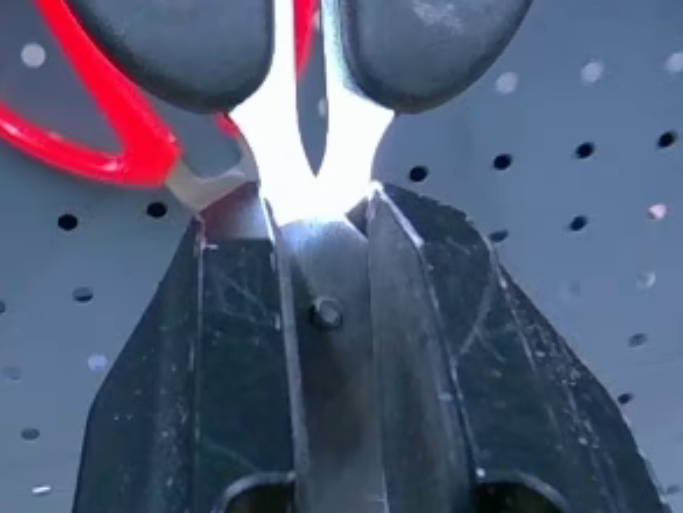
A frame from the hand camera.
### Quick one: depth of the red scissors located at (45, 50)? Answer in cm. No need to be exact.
22 centimetres

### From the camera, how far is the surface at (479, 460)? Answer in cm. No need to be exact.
7 centimetres

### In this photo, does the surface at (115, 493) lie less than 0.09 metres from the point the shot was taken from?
yes

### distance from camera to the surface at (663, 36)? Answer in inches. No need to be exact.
10 inches

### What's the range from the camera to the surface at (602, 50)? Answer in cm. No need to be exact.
25 centimetres

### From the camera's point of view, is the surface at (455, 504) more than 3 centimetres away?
yes

